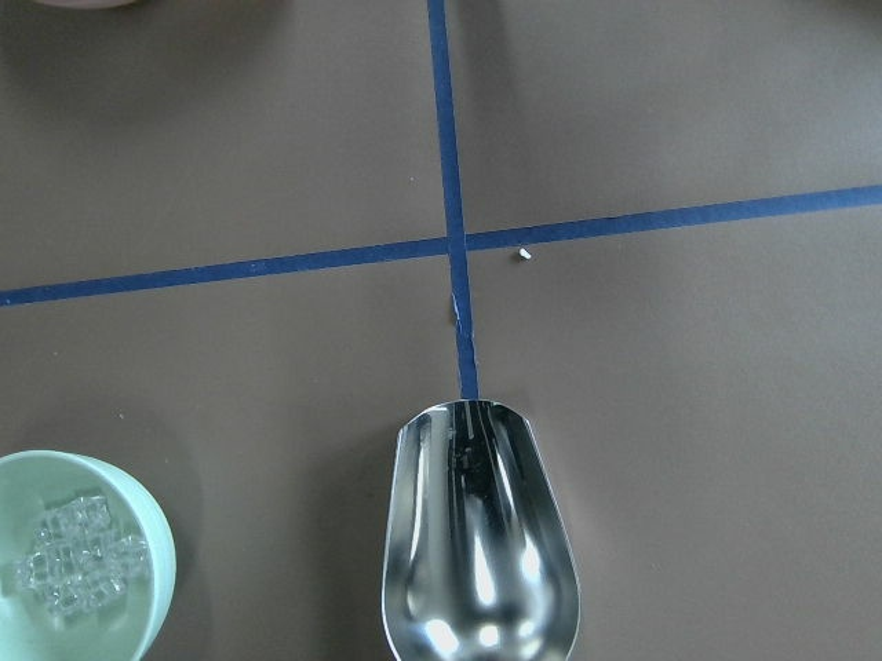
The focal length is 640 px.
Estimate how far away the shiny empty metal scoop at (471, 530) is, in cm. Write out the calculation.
Real size ≈ 9.1 cm
Edge pixels: (386, 530), (564, 530)
Size in the image = 564 - 386 = 178 px
Distance = focal length * real size / size in the image = 640 * 9.1 / 178 = 32.7 cm
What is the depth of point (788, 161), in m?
0.346
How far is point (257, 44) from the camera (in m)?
0.393
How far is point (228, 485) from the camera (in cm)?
37.6
